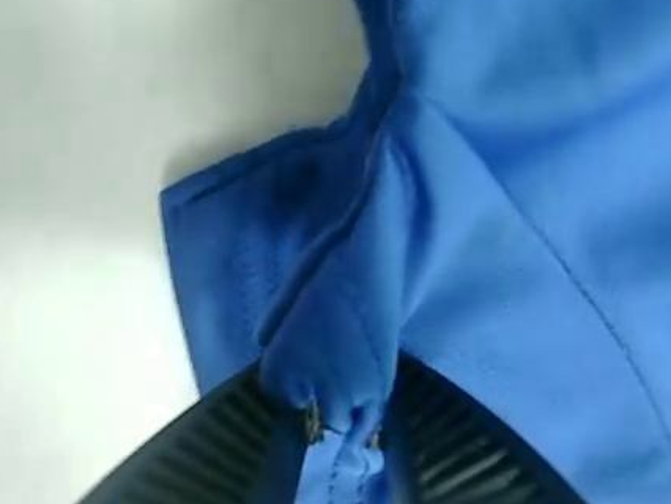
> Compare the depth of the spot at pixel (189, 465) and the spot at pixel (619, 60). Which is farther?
I think the spot at pixel (619, 60).
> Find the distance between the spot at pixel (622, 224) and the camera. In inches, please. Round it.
Depth: 5 in.
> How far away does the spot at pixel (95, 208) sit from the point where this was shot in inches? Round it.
Roughly 6 in.
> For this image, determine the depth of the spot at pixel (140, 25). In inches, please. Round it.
Estimated at 5 in.
